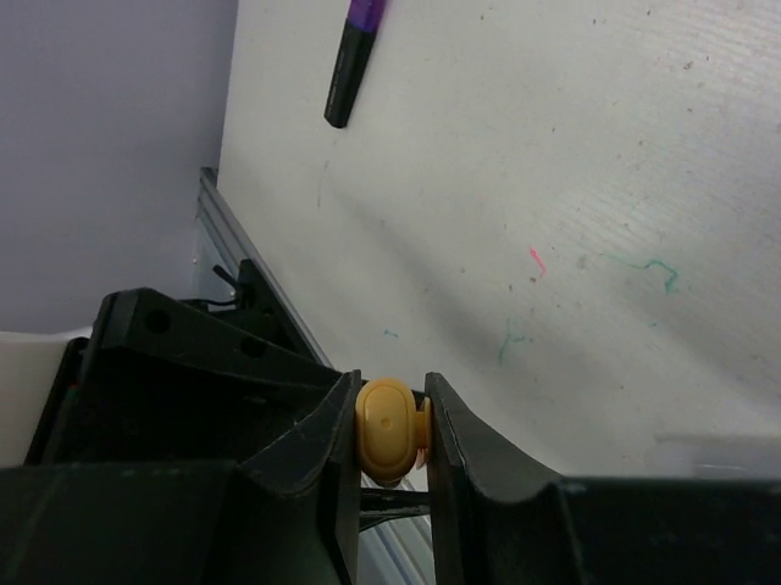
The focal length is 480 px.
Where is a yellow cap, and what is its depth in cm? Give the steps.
Location: (392, 429)
Endpoints: (392, 379), (392, 482)
Apparent span = 482 − 379 = 103 px
Actual span ≈ 2.3 cm
Depth = focal length × actual span / apparent span = 480 × 2.3 / 103 = 10.7 cm
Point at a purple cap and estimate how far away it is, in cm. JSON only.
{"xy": [364, 18], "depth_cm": 32.0}
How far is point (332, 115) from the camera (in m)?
0.36
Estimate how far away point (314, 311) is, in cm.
44.6
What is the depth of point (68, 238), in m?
0.62
